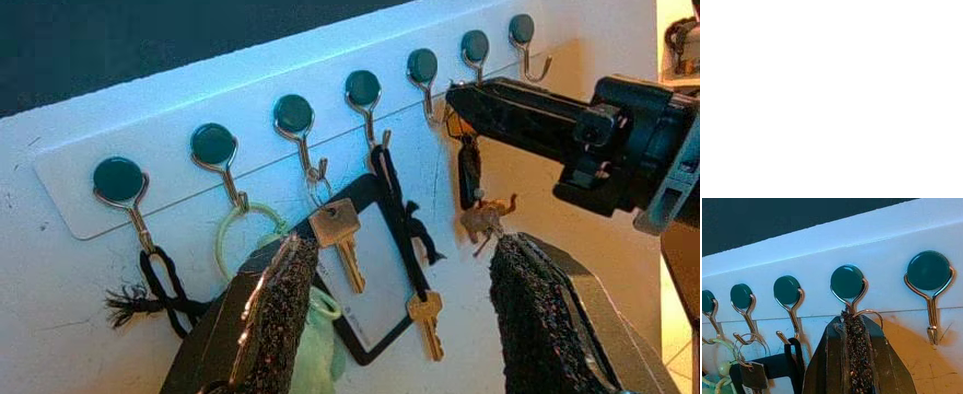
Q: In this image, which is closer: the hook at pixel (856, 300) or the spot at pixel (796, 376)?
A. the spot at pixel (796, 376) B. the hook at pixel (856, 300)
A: B. the hook at pixel (856, 300)
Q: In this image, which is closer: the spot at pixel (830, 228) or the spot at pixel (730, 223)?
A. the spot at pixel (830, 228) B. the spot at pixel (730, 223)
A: A. the spot at pixel (830, 228)
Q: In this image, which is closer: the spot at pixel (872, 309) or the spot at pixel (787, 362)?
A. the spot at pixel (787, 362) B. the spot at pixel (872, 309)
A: B. the spot at pixel (872, 309)
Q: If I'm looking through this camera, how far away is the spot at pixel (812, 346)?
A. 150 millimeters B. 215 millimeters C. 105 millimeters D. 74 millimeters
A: A. 150 millimeters
